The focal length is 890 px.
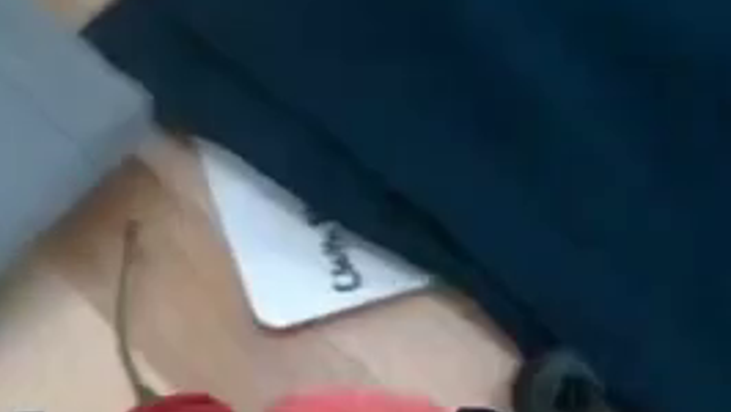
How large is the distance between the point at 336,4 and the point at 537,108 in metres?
0.04

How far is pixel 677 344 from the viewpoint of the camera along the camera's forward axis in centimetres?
16.4

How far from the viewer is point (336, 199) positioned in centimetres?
16.8

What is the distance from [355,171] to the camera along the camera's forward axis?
0.558ft

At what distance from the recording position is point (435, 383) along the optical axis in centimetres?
16.1

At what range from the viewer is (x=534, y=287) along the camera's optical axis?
164 mm

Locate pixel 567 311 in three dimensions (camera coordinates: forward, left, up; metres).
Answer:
(0.163, -0.034, -0.019)

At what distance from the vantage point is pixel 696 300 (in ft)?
0.55

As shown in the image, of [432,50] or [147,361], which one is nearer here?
[147,361]

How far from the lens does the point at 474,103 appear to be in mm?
174

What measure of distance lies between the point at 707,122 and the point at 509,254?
45 millimetres

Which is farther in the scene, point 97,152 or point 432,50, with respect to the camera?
point 432,50

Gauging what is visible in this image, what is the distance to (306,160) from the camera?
17.0 cm

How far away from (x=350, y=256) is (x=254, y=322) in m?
0.02

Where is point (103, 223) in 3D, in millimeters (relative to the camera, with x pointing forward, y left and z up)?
(163, 49, -3)

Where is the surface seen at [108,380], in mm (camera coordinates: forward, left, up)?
(153, 46, -31)

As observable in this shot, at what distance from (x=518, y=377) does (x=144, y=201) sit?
74 millimetres

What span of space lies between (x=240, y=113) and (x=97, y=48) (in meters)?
0.03

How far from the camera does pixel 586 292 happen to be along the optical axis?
16.5 cm

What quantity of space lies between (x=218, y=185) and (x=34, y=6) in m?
0.05
